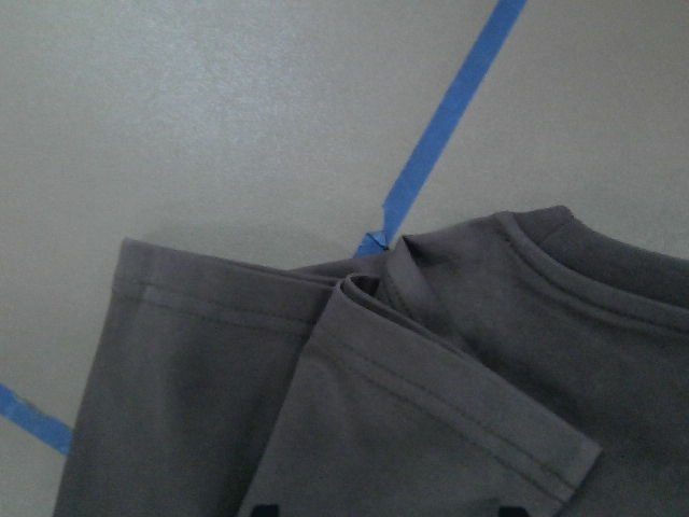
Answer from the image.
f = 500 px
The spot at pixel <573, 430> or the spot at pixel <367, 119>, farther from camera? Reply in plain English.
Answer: The spot at pixel <367, 119>.
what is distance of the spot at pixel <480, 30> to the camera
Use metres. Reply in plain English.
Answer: I'd estimate 0.20 meters.
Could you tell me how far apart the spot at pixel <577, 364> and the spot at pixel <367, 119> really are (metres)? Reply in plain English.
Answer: approx 0.12 meters
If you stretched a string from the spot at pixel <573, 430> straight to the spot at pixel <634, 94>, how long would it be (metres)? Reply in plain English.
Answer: Straight line: 0.13 meters.
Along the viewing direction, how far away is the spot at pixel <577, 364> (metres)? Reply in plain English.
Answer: That's 0.17 meters.
